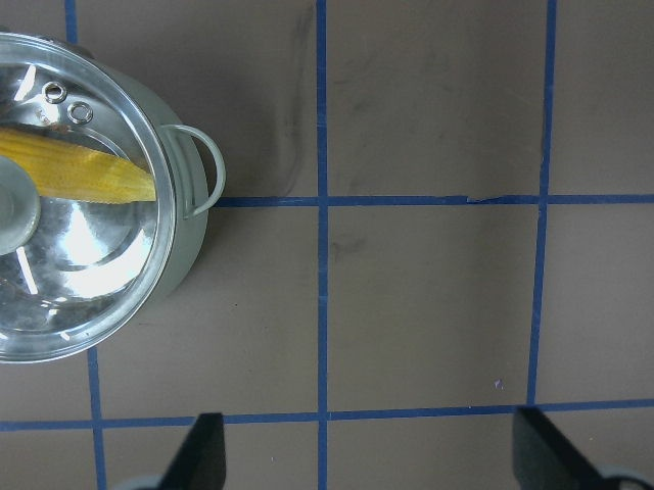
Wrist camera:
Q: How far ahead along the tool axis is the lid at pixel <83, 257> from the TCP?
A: about 266 millimeters
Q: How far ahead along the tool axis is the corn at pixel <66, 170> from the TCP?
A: about 233 millimeters
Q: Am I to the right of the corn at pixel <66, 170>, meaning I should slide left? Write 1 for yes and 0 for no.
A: 1
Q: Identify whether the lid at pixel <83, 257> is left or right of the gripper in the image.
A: left
